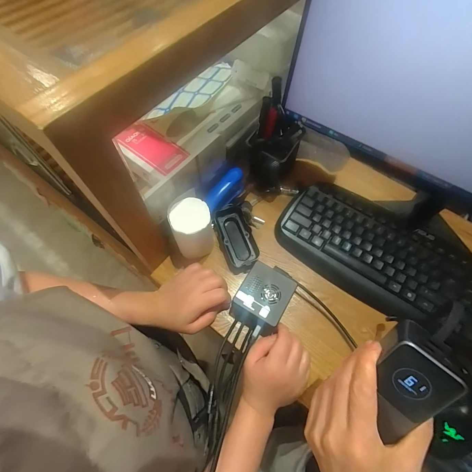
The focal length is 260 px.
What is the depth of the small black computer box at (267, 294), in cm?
40.6
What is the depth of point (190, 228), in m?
0.39
